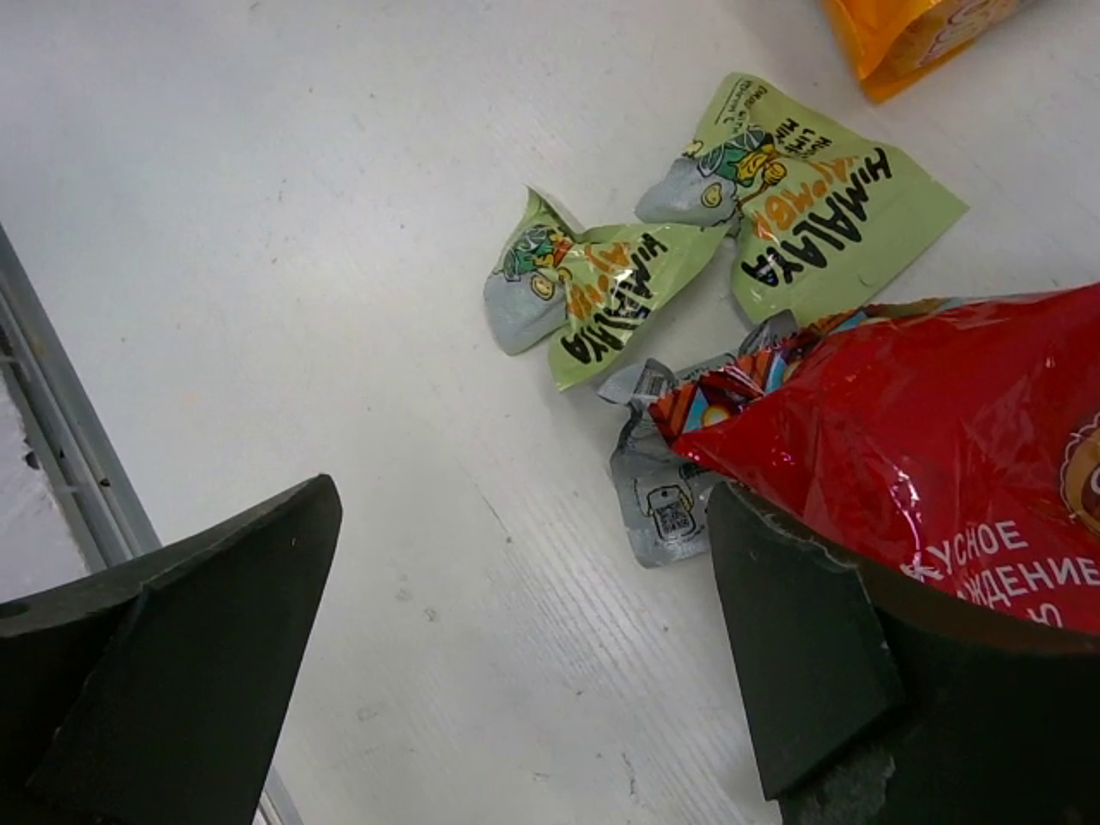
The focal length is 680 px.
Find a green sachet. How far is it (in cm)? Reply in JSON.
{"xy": [831, 210], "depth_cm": 24.1}
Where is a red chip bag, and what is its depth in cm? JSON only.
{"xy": [925, 439], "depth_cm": 15.8}
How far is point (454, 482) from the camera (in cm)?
29.3
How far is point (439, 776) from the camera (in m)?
0.28
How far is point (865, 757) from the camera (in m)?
0.08
